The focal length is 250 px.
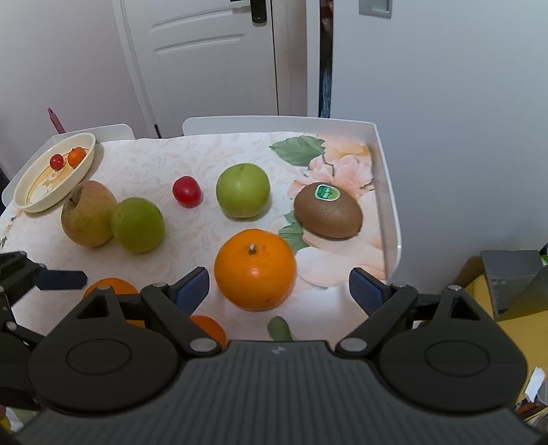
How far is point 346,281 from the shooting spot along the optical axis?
0.197m

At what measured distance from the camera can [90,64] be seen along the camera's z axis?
804 millimetres

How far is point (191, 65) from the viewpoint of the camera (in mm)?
1067

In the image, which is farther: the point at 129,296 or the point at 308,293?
the point at 308,293

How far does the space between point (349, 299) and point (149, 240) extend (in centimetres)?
18.1

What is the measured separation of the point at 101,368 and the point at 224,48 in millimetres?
1250

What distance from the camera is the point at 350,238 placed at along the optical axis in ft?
0.742

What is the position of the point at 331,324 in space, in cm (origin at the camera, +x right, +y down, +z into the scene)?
(4.1, 8.5, 17.4)

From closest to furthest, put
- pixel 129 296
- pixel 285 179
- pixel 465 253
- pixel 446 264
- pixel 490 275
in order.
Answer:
pixel 129 296 < pixel 285 179 < pixel 490 275 < pixel 465 253 < pixel 446 264

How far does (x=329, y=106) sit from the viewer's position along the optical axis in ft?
1.211

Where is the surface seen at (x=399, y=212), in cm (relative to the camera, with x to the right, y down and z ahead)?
(27.1, 0.5, 51.9)

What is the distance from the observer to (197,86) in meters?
1.156

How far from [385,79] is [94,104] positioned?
4.052 ft

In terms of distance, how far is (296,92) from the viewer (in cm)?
111.6

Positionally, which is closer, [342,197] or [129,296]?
[129,296]

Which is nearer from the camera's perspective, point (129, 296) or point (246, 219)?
point (129, 296)

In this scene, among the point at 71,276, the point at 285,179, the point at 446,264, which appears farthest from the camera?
the point at 446,264

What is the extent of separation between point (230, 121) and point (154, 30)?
43.81 inches

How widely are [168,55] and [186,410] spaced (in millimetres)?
1394

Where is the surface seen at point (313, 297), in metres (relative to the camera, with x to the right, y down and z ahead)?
(0.029, 0.069, 0.191)

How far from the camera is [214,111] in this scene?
1.261m

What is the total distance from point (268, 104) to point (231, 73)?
0.802 ft

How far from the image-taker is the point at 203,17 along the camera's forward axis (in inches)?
34.40
